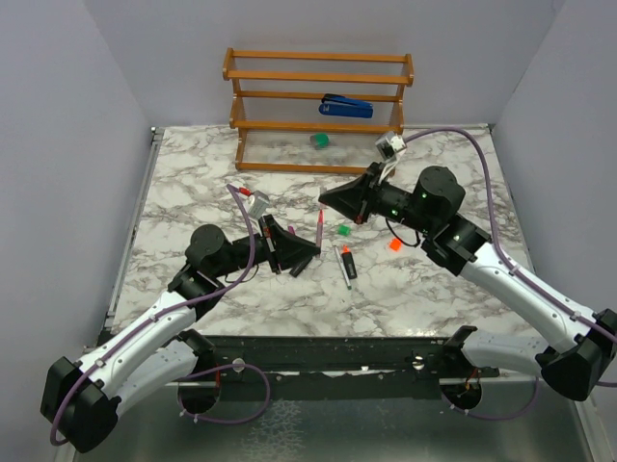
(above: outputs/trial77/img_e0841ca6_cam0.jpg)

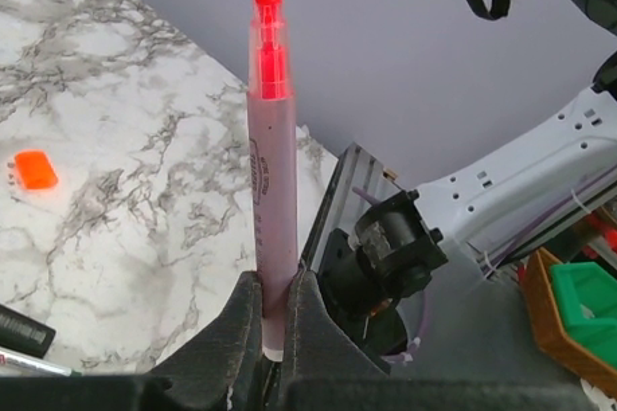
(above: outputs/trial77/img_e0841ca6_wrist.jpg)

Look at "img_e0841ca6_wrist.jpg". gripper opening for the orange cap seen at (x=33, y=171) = 2.6 cm
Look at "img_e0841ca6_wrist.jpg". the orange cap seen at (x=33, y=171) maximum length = 3.7 cm
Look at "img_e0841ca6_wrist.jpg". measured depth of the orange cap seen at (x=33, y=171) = 44.4 cm
